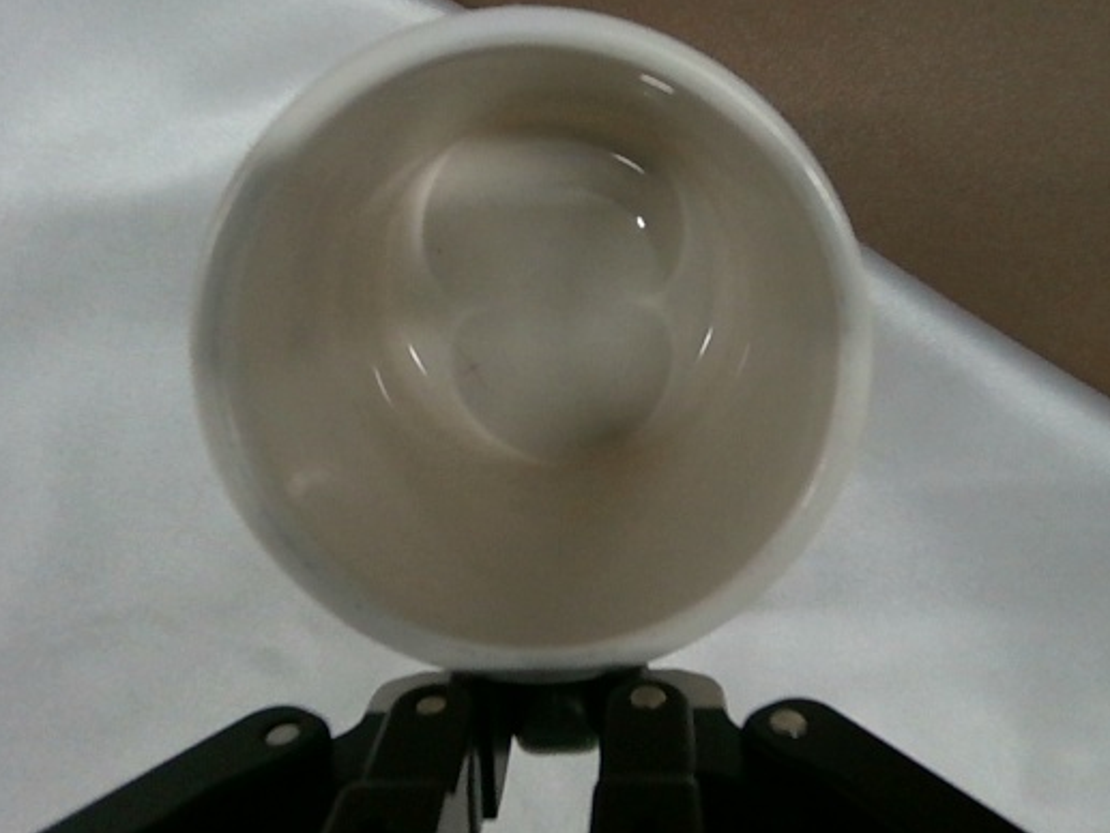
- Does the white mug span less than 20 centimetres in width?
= yep
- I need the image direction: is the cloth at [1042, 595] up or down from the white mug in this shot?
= down
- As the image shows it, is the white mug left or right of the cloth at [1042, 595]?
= left
